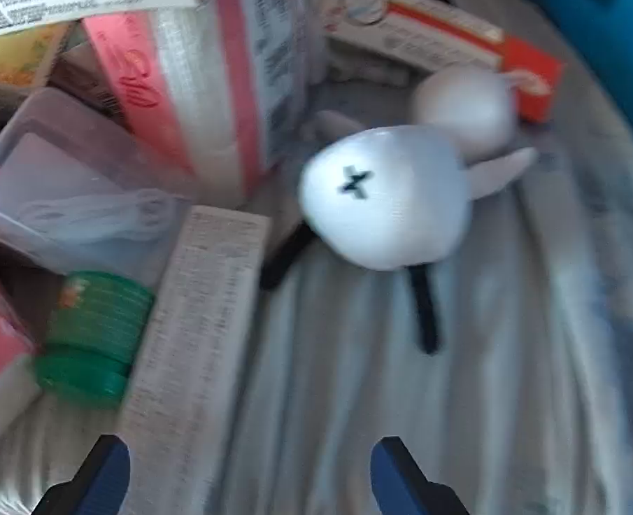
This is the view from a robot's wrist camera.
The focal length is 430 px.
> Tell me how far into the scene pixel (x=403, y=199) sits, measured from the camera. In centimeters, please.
13.1
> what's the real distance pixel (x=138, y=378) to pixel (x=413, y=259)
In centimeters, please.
10.1
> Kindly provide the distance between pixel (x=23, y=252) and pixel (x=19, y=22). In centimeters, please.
9.5
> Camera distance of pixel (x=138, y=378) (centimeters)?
13.3
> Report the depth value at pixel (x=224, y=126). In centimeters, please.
15.1
